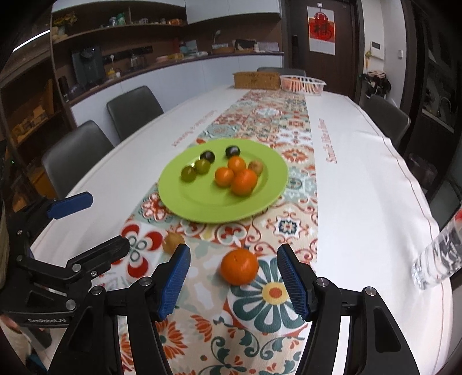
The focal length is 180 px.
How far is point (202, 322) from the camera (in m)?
0.15
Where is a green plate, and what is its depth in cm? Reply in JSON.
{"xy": [199, 201], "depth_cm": 26.8}
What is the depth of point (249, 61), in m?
1.46
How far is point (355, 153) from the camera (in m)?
0.35
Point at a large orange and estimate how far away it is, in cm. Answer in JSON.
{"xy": [246, 180], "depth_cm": 24.7}
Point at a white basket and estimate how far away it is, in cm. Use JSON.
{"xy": [292, 84], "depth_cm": 76.4}
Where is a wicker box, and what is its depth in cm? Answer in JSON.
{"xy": [244, 80], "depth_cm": 85.0}
